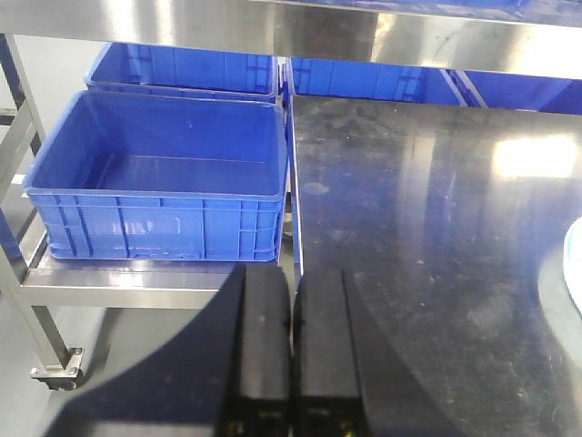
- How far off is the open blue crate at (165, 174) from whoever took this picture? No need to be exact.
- about 101 cm
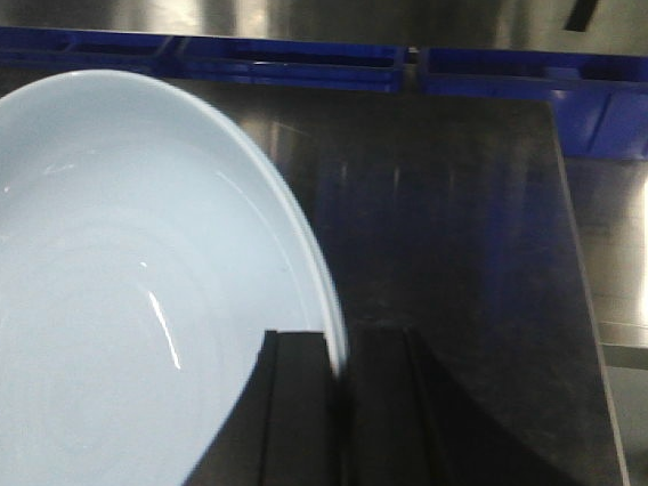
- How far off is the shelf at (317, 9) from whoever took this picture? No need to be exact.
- about 48 cm
